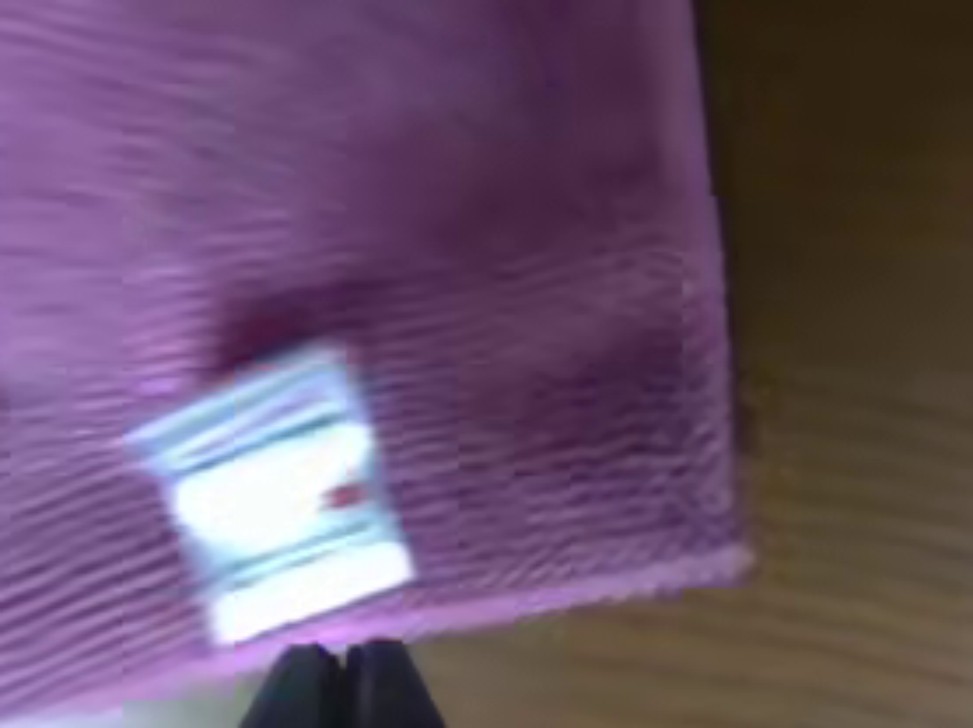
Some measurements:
Which of the image's two halves, left or right, should you print if you want the small white tag at pixel x=257, y=456 in the print?
=> left
If the camera pans right, does the small white tag at pixel x=257, y=456 leave the frame earlier or later than whatever is at the centre right now?
=> earlier
